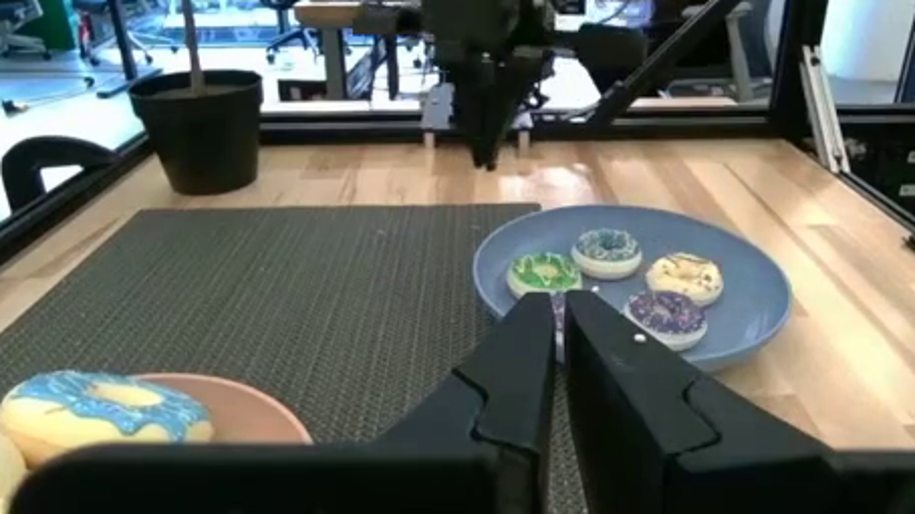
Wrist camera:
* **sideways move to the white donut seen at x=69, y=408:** Left: 172 millimeters.
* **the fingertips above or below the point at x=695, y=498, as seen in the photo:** Above.
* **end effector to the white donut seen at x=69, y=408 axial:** 104 millimeters.
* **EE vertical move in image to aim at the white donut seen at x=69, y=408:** Down.
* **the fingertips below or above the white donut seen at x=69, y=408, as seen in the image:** Above.
